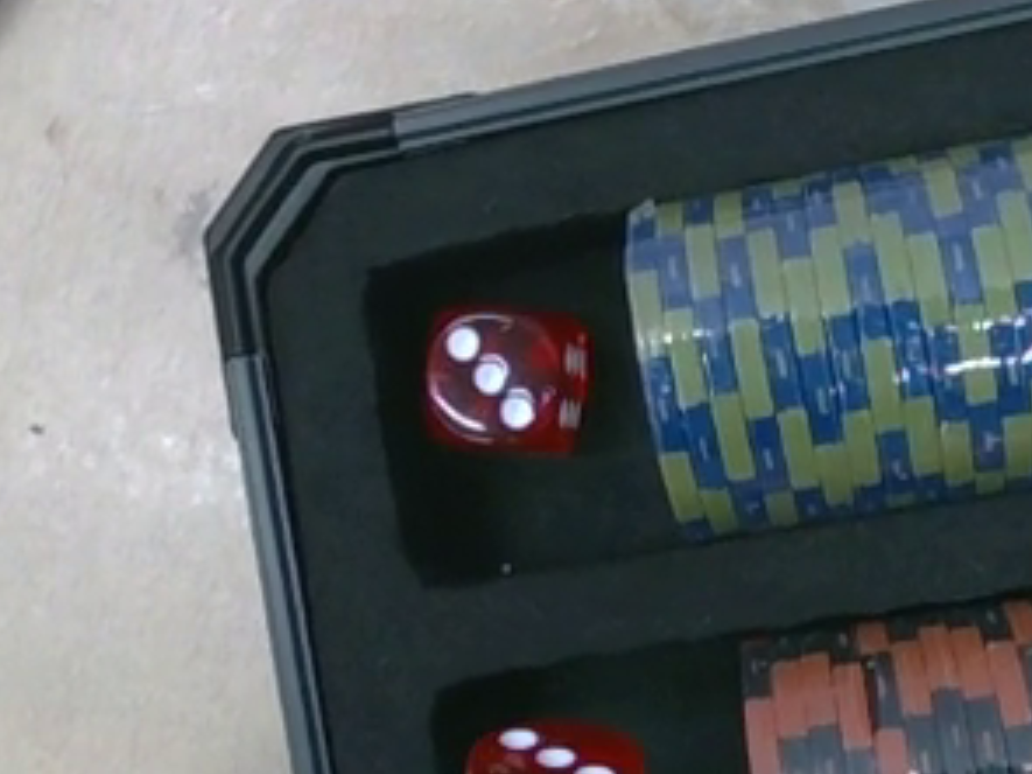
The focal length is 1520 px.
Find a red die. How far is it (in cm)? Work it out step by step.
Location: (502, 355)
Opposite edges: (424, 375), (585, 386)
Apparent span = √((585 - 424)² + (386 - 375)²) = 161 px
Real span ≈ 2.0 cm
Distance = focal length · real span / apparent span = 1520 · 2.0 / 161 = 18.9 cm
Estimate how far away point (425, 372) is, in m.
0.191
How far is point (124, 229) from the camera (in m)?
0.245
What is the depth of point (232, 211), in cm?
18.7
